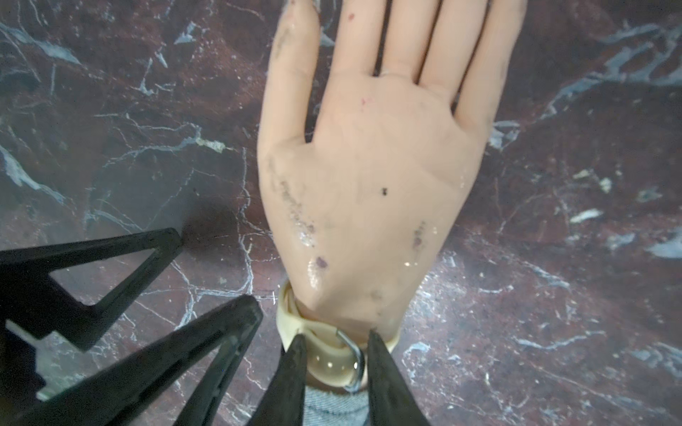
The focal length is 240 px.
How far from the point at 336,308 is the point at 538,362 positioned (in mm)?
121

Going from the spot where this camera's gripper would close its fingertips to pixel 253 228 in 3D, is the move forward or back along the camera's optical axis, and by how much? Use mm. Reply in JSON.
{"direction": "forward", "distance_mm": 58}

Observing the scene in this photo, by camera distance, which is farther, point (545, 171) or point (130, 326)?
point (130, 326)

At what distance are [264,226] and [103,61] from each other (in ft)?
0.470

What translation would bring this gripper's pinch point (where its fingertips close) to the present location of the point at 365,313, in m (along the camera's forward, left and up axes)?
(0.000, -0.011, 0.012)

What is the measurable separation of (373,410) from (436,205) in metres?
0.066

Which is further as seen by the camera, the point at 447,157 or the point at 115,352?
the point at 115,352

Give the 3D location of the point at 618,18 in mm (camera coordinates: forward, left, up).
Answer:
(91, -107, 68)

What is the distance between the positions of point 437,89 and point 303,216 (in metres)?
0.069

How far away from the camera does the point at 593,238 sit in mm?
109

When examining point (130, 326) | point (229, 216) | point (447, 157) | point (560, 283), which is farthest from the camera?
point (130, 326)

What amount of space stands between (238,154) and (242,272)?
0.243ft

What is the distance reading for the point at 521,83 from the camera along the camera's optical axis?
102 millimetres

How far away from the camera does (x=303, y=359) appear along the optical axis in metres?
0.084

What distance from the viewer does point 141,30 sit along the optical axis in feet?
0.463

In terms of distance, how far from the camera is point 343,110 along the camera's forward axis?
94 millimetres

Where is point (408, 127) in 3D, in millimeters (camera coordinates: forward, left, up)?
(89, -27, 29)

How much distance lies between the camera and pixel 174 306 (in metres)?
0.189

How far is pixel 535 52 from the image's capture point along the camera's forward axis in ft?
0.324

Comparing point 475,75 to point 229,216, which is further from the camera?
point 229,216

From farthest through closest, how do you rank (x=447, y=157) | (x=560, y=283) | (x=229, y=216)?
(x=229, y=216) → (x=560, y=283) → (x=447, y=157)

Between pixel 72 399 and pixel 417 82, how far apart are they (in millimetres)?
143

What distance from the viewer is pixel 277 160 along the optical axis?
92mm

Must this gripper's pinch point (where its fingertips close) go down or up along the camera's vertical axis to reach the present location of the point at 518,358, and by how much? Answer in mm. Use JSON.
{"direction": "down", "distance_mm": 25}

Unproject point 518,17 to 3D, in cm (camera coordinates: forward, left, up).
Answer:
(9.3, -7.2, 7.0)

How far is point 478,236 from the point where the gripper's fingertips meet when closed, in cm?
8.5

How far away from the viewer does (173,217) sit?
168mm
